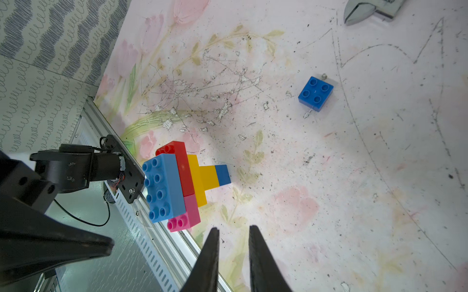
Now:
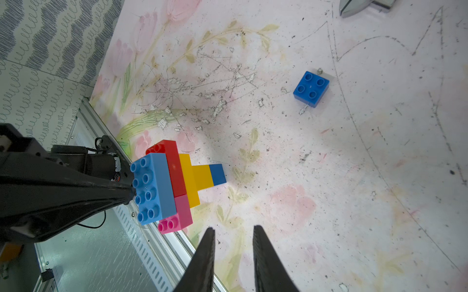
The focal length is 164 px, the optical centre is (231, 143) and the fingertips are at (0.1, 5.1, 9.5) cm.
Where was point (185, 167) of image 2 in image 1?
[193, 167]
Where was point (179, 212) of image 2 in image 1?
[188, 211]
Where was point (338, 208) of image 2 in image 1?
[340, 209]
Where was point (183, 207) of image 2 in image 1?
[192, 206]
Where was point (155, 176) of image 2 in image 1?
[166, 176]
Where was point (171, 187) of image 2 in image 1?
[180, 187]
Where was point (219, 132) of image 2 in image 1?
[224, 133]
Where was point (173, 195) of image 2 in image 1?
[182, 194]
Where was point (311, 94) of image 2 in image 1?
[315, 99]
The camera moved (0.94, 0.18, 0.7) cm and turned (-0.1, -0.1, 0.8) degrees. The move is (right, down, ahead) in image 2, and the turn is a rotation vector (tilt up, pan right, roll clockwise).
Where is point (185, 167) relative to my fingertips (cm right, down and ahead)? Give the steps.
Match in image 1: (193, 167)
Lens distortion: small
Without the rotation = (193, 167) rotated by (0.1, 0.1, -0.8) degrees = (194, 167)
Shift in x = 194 - 185 = 9 px, too small to triangulate
Depth: about 21.2 cm
Right of the camera: about -5.9 cm
Down from the camera: about 2.9 cm
From the fingertips = (right, down, depth) - fingertips = (-5.9, 2.9, 21.2) - (0.1, 5.1, 9.5) = (-6.0, -2.2, 11.7) cm
Between the fingers? no
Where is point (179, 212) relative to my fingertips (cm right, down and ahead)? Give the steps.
Match in image 1: (188, 211)
Lens distortion: small
Without the rotation = (188, 211) rotated by (0.1, 0.1, -0.8) degrees = (189, 211)
Shift in x = 189 - 179 = 10 px
Pixels from centre = 189 - 231 = -42 px
Depth = (focal length * move right - pixels from centre * move ahead) / shift = (164 * 0.94 - (-42) * 0.7) / 10 = (154.16 - (-29.4)) / 10 = 183.56 / 10 = 18.4 cm
Right of the camera: about -5.8 cm
Down from the camera: about 7.2 cm
From the fingertips = (right, down, depth) - fingertips = (-5.8, 7.2, 18.4) - (0.1, 5.1, 9.5) = (-5.9, 2.1, 8.9) cm
Between the fingers? no
